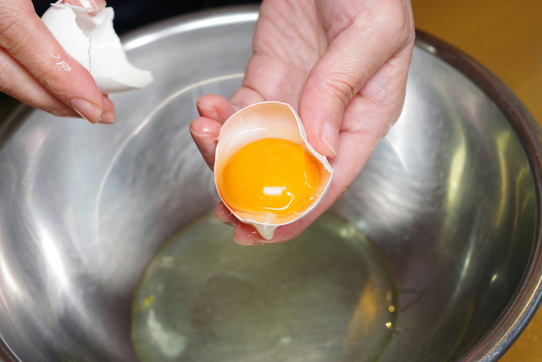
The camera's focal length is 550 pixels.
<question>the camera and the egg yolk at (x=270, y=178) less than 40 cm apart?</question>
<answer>yes</answer>
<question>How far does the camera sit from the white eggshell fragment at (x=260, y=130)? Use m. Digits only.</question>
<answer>0.209</answer>
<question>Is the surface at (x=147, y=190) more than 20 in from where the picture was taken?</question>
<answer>no</answer>
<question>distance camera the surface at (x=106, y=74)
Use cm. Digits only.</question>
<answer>20.4</answer>
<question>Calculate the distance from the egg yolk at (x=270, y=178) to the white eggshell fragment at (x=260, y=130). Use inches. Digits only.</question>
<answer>1.0</answer>
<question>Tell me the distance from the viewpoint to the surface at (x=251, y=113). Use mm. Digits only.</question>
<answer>204</answer>
